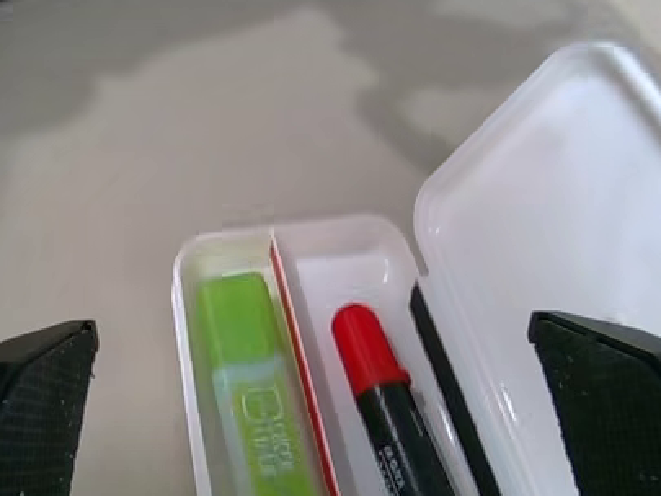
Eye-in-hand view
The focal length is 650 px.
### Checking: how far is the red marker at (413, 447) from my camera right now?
approximately 19.5 centimetres

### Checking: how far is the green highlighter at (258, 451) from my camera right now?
approximately 18.9 centimetres

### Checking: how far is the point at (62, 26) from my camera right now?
approximately 30.7 centimetres

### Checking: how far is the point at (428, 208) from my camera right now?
approximately 24.2 centimetres

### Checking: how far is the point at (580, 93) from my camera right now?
approximately 20.0 centimetres

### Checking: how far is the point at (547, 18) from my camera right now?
approximately 36.8 centimetres

